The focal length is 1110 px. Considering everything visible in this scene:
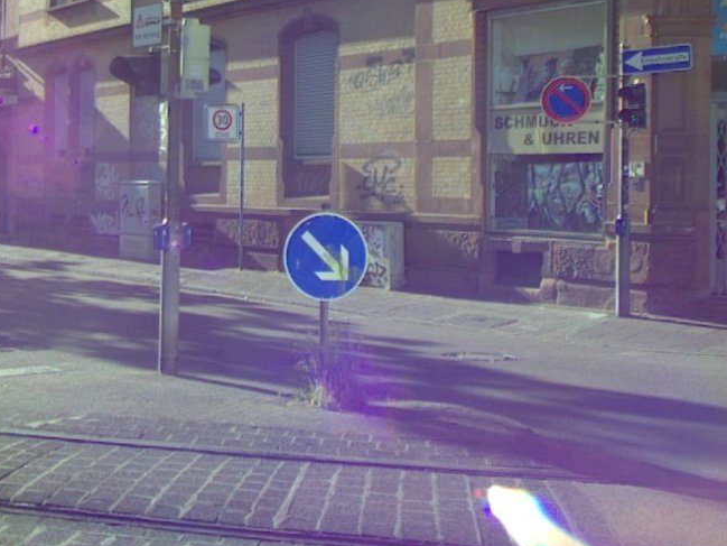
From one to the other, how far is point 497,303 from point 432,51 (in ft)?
12.6

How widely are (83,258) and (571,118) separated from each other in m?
12.6

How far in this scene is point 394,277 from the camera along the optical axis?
58.4 feet

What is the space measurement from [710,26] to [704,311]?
3.36 metres

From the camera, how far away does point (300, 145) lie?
20.2 m

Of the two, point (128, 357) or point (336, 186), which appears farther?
point (336, 186)

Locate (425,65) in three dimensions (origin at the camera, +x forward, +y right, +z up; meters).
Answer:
(17.56, 0.89, 3.06)

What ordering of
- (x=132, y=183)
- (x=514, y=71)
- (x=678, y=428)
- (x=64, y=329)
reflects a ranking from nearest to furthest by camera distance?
(x=678, y=428), (x=64, y=329), (x=514, y=71), (x=132, y=183)

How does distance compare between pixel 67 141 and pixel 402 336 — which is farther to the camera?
pixel 67 141

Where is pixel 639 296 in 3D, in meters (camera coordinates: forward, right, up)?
(15.14, 3.30, -0.25)

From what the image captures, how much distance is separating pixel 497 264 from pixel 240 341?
547 centimetres

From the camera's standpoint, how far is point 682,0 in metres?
14.7

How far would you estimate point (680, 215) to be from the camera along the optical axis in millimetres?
14928

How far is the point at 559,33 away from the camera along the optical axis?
16641 millimetres

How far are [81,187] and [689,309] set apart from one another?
49.5 feet

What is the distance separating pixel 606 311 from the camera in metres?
15.4

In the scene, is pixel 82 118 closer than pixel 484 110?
No

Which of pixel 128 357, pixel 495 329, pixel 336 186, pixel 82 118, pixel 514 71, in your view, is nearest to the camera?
pixel 128 357

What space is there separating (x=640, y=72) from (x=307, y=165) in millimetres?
6707

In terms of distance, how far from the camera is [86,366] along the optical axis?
10.1m

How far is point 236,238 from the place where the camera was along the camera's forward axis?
21.2 meters

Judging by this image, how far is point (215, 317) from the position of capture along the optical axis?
14.8 meters

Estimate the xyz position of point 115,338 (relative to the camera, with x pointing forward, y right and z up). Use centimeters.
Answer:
(1228, -276, -72)
